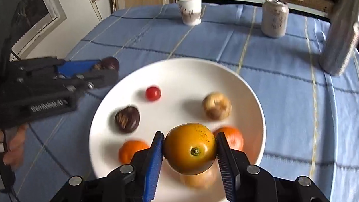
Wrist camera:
Query: From this photo, how wide is the pale brown fruit located at (217, 109)?
Result: about 3.9 cm
Query: Find the depth of the yellow-orange fruit located at (190, 149).
Result: about 10.3 cm
Query: Camera distance of the cherry tomato located at (153, 93)?
Result: about 28.3 cm
